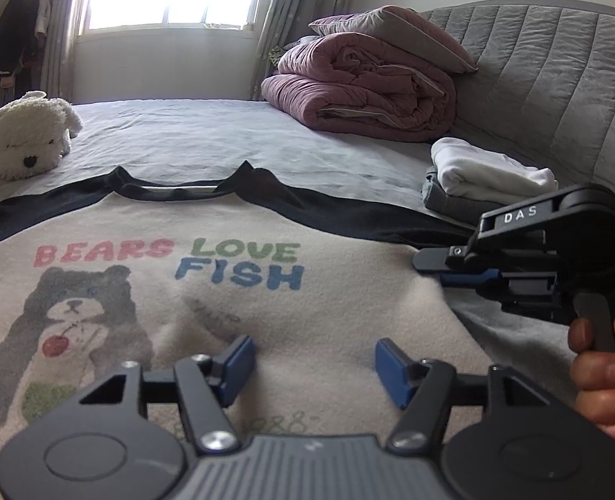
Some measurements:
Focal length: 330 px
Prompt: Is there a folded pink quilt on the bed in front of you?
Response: Yes, there is

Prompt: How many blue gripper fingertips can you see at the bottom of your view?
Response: Two fingertips

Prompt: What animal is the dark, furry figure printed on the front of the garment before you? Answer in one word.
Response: Bear

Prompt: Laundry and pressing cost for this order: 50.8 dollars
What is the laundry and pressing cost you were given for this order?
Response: 50.8 dollars

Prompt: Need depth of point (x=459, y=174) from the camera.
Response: ~37.8 centimeters

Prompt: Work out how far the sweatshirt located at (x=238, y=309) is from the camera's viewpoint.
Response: ~17.3 centimeters

